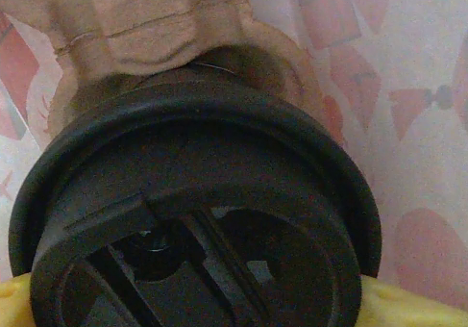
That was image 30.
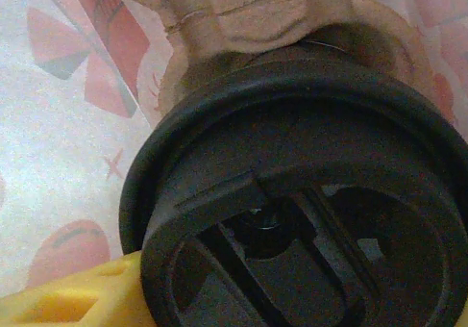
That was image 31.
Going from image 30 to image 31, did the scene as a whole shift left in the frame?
No.
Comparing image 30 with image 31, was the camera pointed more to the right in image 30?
Yes.
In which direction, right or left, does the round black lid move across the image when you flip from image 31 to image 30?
Left.
